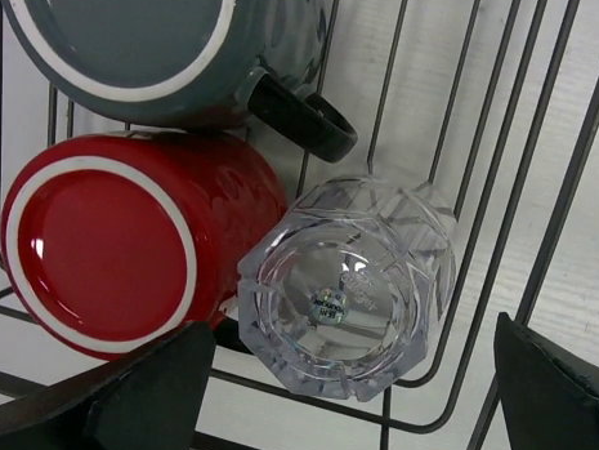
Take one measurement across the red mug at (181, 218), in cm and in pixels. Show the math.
Actual span ≈ 11.2 cm
Edge pixels: (9, 276), (280, 185)
Span in the image = √((280 − 9)² + (276 − 185)²) = 286 px
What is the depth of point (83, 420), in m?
0.08
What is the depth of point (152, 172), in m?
0.16
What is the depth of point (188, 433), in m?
0.13
